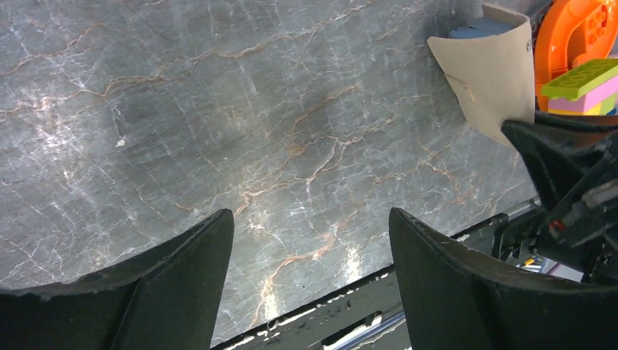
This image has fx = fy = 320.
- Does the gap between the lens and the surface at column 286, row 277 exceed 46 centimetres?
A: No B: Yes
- A
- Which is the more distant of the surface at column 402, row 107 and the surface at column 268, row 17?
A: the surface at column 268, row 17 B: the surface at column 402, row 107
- B
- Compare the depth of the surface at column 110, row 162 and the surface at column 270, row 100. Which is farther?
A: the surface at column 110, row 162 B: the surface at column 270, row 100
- B
